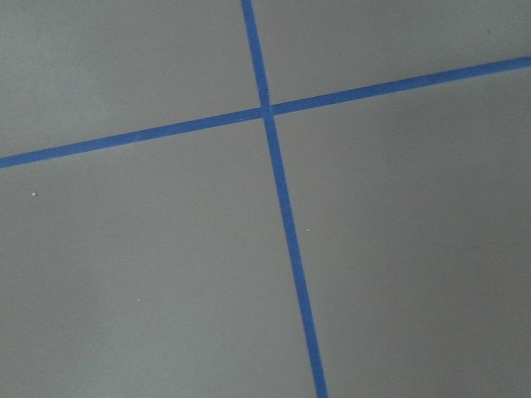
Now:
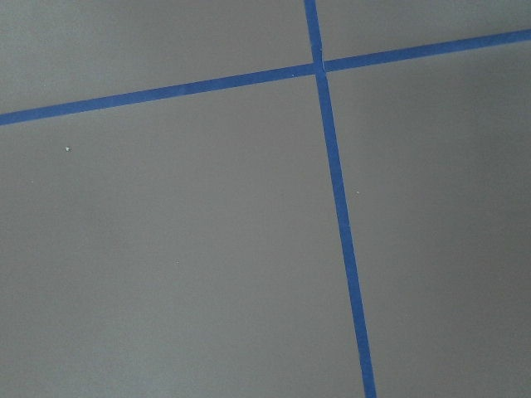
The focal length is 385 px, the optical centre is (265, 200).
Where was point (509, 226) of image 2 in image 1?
[458, 261]
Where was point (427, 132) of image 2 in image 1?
[373, 170]
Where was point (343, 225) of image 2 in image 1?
[294, 263]
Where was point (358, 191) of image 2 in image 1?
[307, 230]
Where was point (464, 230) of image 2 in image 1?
[412, 266]
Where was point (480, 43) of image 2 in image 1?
[423, 82]
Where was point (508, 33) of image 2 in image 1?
[451, 71]
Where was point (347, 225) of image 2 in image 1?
[297, 262]
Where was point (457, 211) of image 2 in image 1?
[405, 247]
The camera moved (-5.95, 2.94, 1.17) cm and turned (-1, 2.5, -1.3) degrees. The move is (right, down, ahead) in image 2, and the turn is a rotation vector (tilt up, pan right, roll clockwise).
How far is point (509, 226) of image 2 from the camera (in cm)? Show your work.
Same point in image 1: (458, 261)
Lens distortion: small
Without the rotation = (458, 261) rotated by (1, -2.5, 1.3) degrees = (436, 257)
Parallax in x = 436 - 509 = -73 px
Pixels from centre = 436 - 265 = 171 px
Depth = (focal length * move right - pixels from centre * move ahead) / parallax = (385 * (-5.95) - 171 * 1.17) / (-73) = (-2290.75 - 200.07) / (-73) = -2490.82 / (-73) = 34.1 cm
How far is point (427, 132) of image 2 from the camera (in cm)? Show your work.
Same point in image 1: (373, 170)
Lens distortion: small
Without the rotation = (373, 170) rotated by (1, -2.5, 1.3) degrees = (356, 166)
Parallax in x = 356 - 427 = -71 px
Pixels from centre = 356 - 265 = 91 px
Depth = (focal length * move right - pixels from centre * move ahead) / parallax = (385 * (-5.95) - 91 * 1.17) / (-71) = (-2290.75 - 106.47) / (-71) = -2397.22 / (-71) = 33.8 cm
